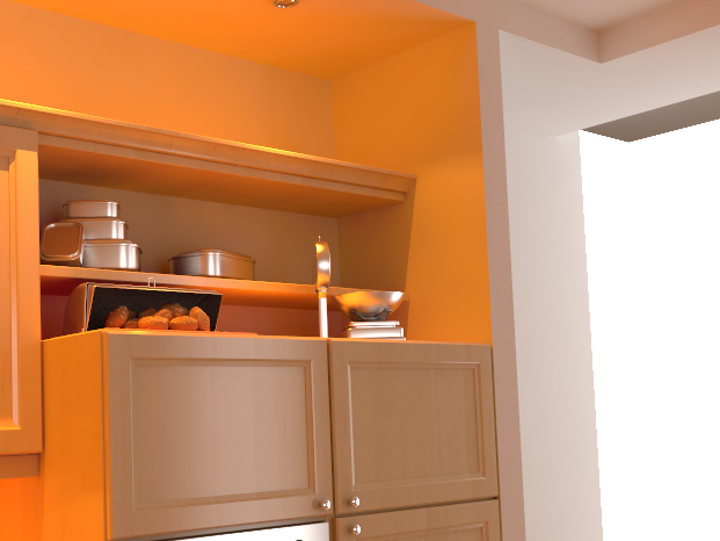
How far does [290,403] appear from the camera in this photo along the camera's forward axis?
2.33m

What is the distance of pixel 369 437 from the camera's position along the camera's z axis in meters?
2.48

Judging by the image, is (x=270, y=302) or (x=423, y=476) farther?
(x=270, y=302)

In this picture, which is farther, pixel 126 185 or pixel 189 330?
pixel 126 185

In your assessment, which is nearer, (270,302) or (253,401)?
(253,401)

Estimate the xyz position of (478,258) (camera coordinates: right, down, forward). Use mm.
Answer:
(326, -32, 2894)

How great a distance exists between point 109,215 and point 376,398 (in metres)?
0.80

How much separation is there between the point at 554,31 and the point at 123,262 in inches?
61.1

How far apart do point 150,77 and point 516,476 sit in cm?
151

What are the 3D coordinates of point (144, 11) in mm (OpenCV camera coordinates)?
(-573, -687, 2741)

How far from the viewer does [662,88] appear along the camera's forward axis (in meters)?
3.68

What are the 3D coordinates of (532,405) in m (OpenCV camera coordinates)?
(0.65, 0.51, 3.90)

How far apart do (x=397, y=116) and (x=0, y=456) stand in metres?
1.61

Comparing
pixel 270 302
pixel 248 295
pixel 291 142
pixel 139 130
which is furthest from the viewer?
pixel 291 142

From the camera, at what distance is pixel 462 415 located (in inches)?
107

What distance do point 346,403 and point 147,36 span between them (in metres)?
1.22

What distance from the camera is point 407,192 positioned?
311 centimetres

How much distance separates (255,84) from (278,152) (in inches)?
20.5

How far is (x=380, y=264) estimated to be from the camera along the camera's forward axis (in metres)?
3.17

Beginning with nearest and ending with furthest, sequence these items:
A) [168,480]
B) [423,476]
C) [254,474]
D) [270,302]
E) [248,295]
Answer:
[168,480]
[254,474]
[423,476]
[248,295]
[270,302]

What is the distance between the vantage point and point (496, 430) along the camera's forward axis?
110 inches

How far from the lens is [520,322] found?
3.91 m

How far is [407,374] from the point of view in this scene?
260 centimetres
